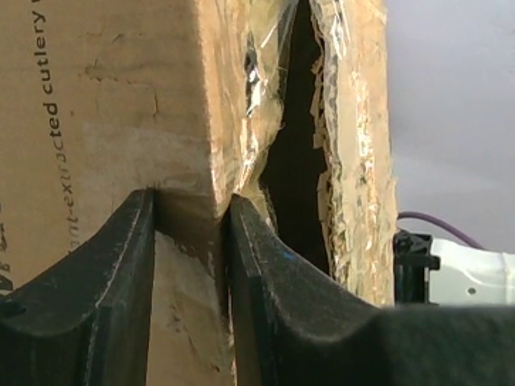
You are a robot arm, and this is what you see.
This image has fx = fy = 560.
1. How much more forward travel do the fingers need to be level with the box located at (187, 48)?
1.3 cm.
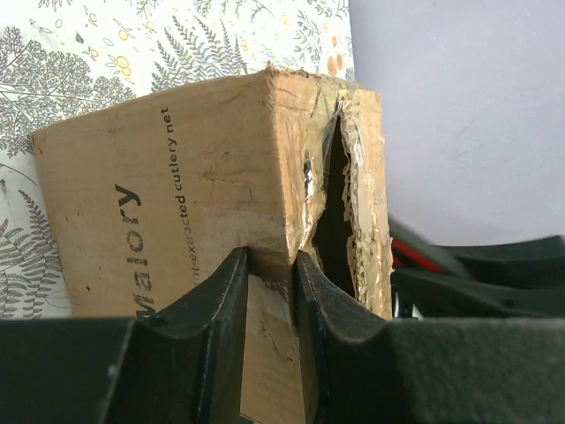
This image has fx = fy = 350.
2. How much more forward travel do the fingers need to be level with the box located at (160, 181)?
3.6 cm.
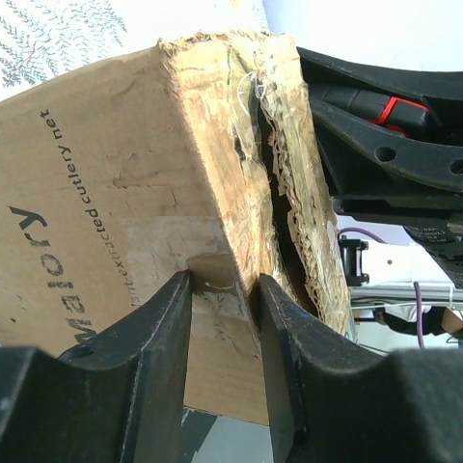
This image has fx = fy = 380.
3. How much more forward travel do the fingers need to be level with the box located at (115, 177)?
1.4 cm.
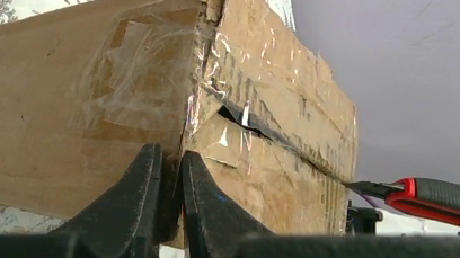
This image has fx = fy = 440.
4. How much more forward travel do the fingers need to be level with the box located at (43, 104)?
4.0 cm.
